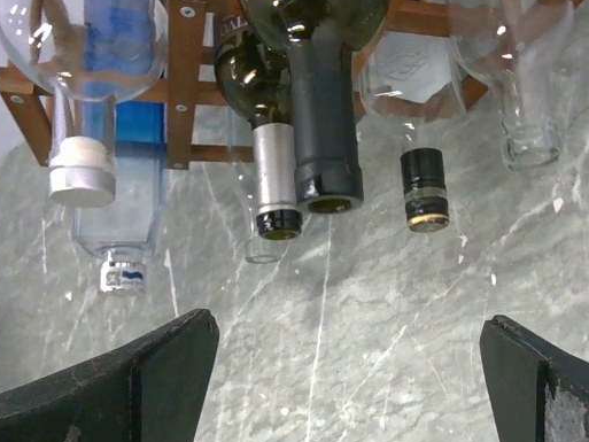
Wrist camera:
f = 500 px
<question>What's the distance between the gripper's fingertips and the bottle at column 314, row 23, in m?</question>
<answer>The fingertips are 0.144m from the bottle at column 314, row 23.</answer>
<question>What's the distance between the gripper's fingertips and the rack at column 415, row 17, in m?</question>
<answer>The fingertips are 0.229m from the rack at column 415, row 17.</answer>
